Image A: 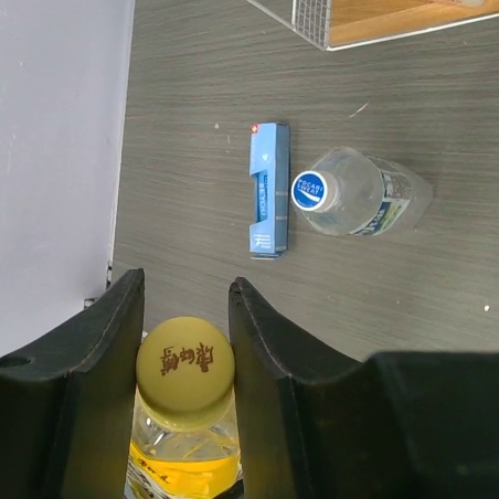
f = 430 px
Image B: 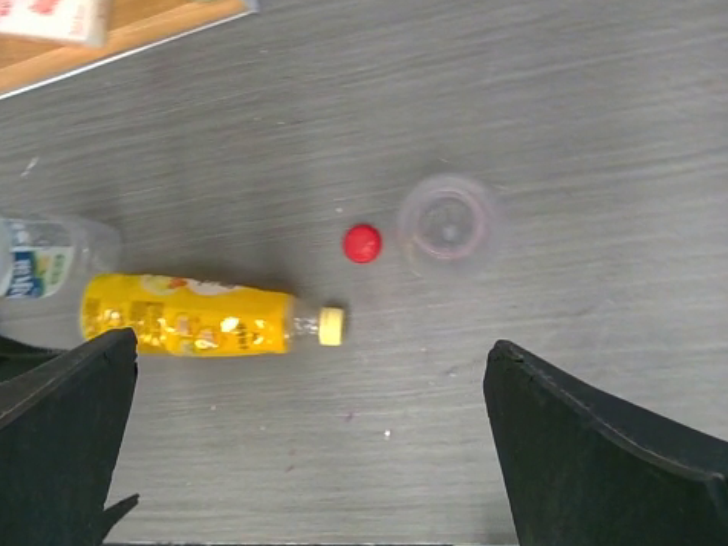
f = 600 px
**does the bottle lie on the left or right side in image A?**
right

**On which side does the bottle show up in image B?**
left

